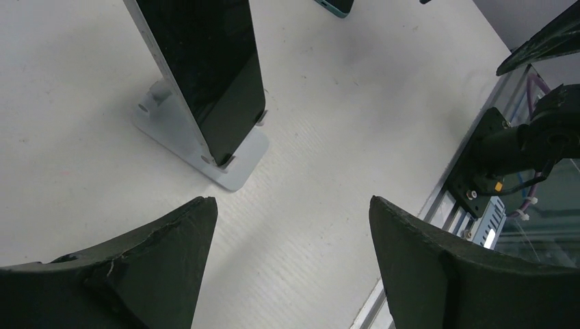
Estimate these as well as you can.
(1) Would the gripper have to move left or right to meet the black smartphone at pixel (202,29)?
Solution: Left
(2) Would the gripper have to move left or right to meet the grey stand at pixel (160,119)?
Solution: Left
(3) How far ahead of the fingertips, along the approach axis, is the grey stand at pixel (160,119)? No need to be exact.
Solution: ~11 centimeters
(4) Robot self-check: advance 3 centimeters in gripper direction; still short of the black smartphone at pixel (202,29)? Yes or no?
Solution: Yes
